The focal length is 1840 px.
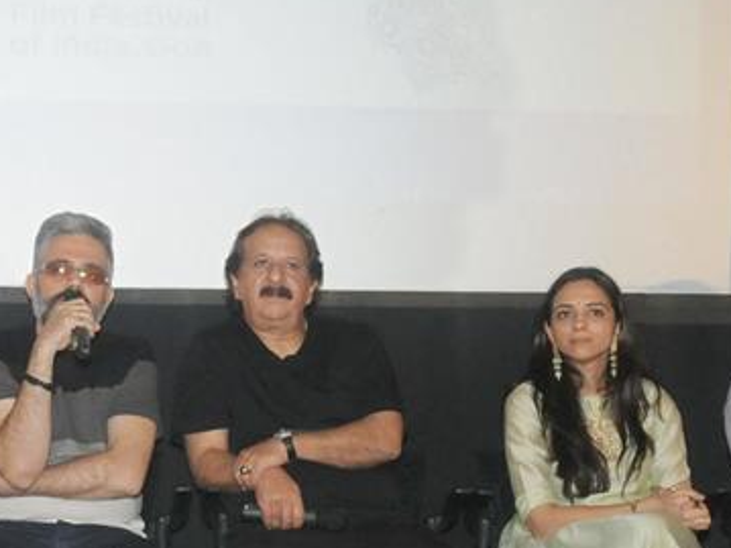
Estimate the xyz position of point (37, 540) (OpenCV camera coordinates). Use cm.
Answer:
(-65, 53, 360)

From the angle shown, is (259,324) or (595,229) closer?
(259,324)

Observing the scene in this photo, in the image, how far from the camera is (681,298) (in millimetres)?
4702

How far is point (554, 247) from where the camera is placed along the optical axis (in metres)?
4.60

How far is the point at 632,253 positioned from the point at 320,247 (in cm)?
77

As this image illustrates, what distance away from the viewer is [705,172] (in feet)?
15.5

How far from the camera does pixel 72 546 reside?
141 inches

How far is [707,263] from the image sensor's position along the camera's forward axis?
15.5 ft

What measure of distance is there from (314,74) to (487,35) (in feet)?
1.47

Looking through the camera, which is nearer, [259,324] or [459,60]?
[259,324]

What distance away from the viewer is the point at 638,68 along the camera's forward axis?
470 cm

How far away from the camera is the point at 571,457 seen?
3787 mm

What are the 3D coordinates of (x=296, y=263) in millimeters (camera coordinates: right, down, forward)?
(-146, -21, 3888)

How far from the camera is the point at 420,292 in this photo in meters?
4.54

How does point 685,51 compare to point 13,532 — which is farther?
point 685,51

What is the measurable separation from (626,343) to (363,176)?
0.90m

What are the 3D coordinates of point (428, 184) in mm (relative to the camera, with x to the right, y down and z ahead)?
(150, -218, 4553)

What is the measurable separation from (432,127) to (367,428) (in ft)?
3.33

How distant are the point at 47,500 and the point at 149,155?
3.46 ft

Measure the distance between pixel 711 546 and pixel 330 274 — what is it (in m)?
1.21

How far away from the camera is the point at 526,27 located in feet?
15.3
